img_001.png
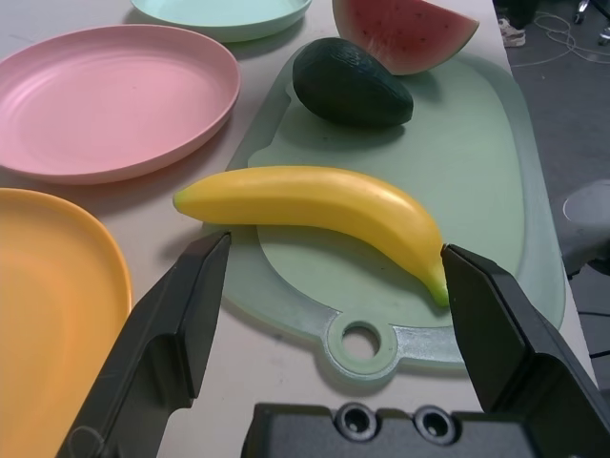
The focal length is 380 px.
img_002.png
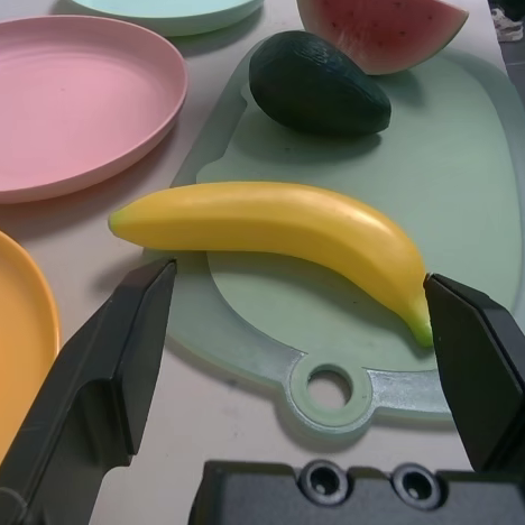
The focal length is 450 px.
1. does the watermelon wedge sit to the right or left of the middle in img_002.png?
right
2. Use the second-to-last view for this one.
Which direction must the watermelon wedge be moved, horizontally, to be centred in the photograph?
left
